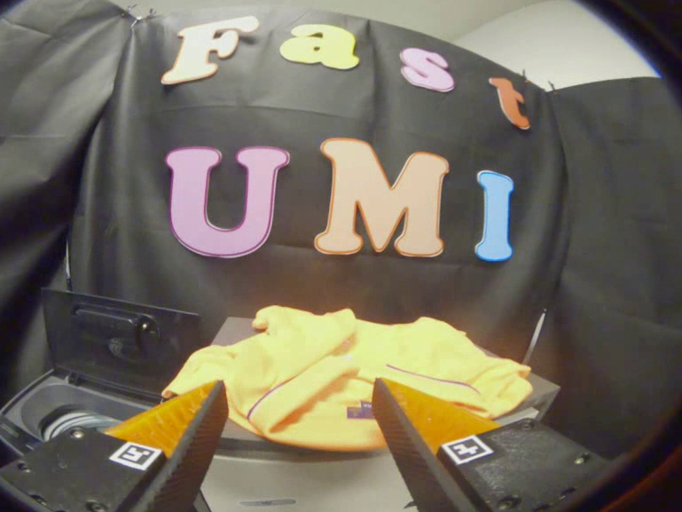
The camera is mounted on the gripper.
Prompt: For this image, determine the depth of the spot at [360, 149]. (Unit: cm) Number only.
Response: 62.4

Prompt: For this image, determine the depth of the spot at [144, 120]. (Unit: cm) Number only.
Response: 54.1

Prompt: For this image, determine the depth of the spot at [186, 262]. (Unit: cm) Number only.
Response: 61.2

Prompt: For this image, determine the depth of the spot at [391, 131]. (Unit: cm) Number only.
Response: 64.2

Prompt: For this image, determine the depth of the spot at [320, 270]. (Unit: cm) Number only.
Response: 65.8

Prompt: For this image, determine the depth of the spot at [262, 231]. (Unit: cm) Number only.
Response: 62.9

